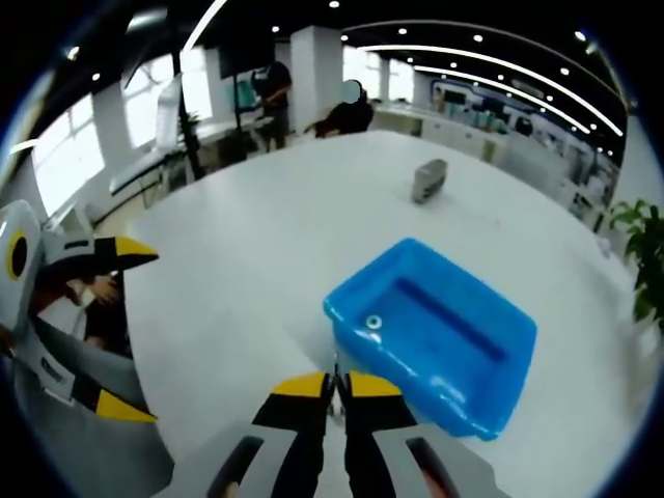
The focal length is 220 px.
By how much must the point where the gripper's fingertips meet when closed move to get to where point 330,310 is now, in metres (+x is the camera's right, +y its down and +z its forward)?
(-0.007, -0.027, 0.034)

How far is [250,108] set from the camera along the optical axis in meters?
1.23

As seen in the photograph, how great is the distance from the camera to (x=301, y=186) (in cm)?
43.0

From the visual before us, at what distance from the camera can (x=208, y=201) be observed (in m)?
0.41

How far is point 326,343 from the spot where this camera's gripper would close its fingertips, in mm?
71

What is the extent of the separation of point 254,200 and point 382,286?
303mm

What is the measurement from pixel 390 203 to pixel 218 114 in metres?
3.74

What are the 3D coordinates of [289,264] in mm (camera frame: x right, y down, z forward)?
(-55, 0, 269)

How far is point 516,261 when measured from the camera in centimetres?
27.0

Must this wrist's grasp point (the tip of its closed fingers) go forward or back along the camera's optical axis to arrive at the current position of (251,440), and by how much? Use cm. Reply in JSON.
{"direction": "back", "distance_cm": 8.0}

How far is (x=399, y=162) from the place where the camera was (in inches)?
21.88

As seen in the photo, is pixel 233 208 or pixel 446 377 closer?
pixel 446 377

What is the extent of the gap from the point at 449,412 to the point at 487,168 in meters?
0.85

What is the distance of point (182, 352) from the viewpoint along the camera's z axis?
0.580 feet

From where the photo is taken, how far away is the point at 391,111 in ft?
7.58

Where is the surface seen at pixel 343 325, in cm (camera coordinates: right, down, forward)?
(0.6, 4.3, 15.1)

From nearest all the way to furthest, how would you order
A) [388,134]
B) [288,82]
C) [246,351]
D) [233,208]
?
[246,351], [233,208], [388,134], [288,82]

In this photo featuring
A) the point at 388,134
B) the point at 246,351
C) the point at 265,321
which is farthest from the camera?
the point at 388,134

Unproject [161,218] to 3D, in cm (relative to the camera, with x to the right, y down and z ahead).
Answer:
(-39.0, -10.2, 37.6)

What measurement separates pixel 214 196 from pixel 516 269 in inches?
23.44

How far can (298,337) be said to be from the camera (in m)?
0.20

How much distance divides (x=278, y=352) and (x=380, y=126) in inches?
133.44

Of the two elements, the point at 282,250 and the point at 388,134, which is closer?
the point at 282,250

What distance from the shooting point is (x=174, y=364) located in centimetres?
16.6

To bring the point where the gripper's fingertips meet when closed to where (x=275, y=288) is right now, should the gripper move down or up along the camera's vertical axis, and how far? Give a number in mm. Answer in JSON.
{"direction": "up", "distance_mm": 33}

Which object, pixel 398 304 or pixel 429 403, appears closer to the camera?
pixel 429 403

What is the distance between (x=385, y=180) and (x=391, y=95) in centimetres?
511.6
